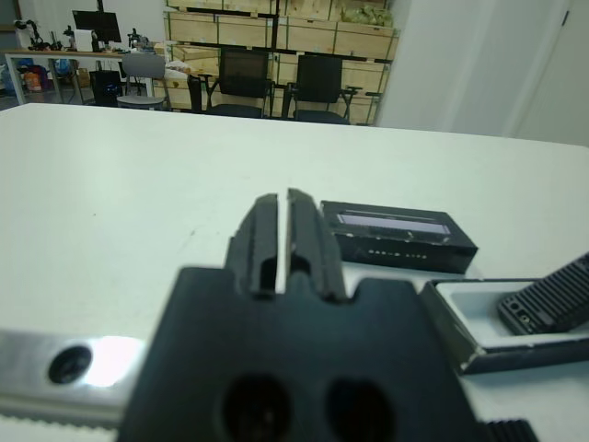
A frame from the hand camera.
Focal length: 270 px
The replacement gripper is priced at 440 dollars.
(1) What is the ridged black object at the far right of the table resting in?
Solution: An open box
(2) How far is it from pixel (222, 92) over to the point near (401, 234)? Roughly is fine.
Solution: Around 9 feet.
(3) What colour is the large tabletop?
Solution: White
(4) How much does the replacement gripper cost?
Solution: The replacement gripper costs 440 dollars.
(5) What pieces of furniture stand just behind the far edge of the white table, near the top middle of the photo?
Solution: Two chairs
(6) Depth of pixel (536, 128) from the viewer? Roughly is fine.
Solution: Around 8 feet.
